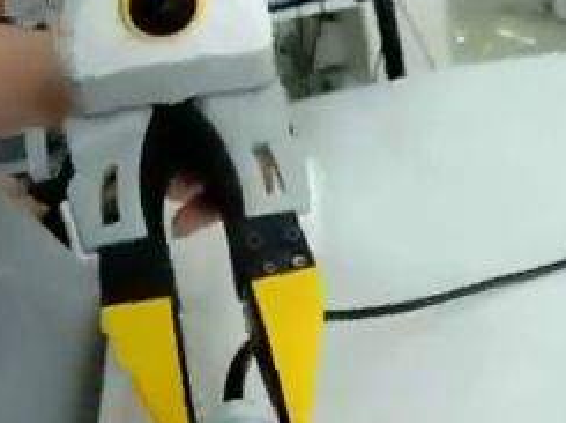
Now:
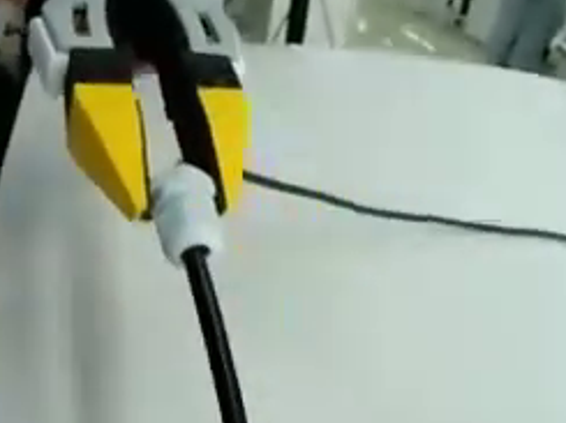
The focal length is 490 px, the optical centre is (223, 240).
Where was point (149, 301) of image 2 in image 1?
hidden
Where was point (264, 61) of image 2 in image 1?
[371, 108]
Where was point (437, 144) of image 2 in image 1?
[558, 145]
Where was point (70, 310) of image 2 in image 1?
hidden
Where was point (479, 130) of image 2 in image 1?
out of view
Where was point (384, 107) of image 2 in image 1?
[497, 119]
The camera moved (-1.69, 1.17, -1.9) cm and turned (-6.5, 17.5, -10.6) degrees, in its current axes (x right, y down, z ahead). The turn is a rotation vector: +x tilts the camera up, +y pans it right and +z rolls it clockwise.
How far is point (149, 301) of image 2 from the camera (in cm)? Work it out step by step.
In image 1: hidden, so can't triangulate
Depth ≈ 28.8 cm
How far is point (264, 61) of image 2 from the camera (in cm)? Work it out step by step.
In image 1: (371, 108)
Lens distortion: too large to triangulate
Depth ≈ 60.4 cm
